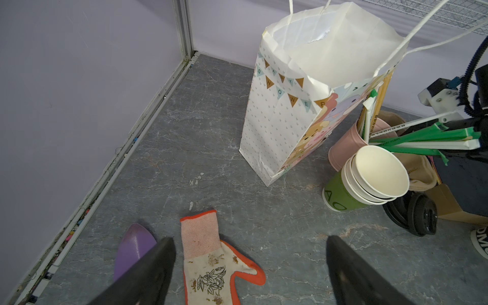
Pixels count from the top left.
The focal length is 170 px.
Which is closer to the hand's fingertips, the purple scoop or the orange-and-white glove? Answer: orange-and-white glove
